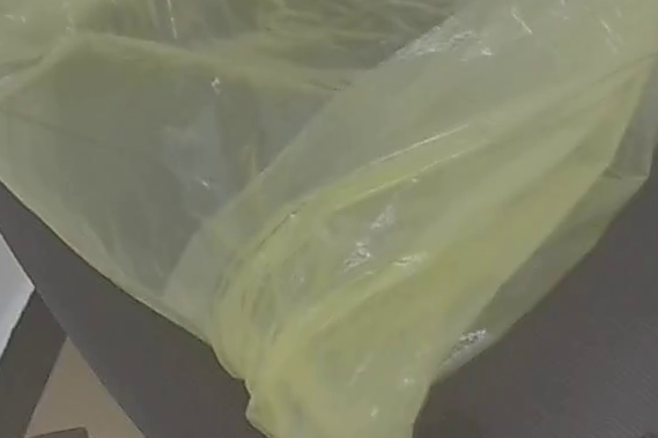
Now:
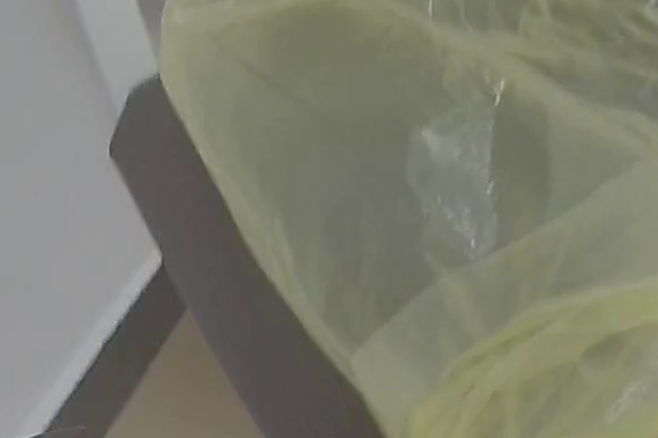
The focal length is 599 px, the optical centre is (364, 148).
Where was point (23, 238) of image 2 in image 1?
out of view
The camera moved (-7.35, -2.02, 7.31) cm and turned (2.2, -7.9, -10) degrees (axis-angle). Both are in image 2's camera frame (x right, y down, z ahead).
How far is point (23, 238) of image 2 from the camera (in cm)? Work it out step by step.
Same point in image 1: out of view, so can't triangulate
Depth ≈ 45.7 cm
